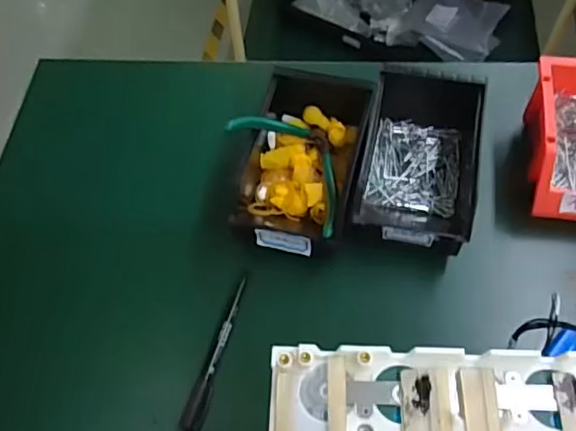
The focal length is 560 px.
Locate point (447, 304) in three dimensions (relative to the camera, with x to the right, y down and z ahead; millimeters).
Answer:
(151, 84, 528)

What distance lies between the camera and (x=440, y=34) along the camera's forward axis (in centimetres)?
151.4

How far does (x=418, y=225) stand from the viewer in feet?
1.83

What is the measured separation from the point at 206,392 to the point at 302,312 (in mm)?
119

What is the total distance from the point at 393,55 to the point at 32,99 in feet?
3.79

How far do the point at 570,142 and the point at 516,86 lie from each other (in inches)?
4.32

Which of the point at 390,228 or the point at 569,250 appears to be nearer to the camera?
the point at 390,228

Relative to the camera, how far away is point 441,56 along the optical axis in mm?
1544

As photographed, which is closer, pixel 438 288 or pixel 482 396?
pixel 482 396

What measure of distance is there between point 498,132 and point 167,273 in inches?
15.47

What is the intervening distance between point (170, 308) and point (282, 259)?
0.16 metres

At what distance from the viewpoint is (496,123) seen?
603mm

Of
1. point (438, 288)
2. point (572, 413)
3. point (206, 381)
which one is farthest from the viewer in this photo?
point (438, 288)

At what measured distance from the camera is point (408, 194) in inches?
22.35

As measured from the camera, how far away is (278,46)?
6.145 feet

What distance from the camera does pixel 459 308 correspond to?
0.53m

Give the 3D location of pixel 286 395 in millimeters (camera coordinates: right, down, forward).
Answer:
(-1, 105, 326)

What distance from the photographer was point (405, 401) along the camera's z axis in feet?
1.05

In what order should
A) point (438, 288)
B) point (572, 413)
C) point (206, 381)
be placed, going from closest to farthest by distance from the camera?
1. point (572, 413)
2. point (206, 381)
3. point (438, 288)

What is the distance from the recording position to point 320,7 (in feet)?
5.19

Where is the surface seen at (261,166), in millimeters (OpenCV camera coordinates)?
(-27, -50, 561)

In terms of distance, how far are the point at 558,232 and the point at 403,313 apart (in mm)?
181

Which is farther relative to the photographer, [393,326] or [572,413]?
[393,326]
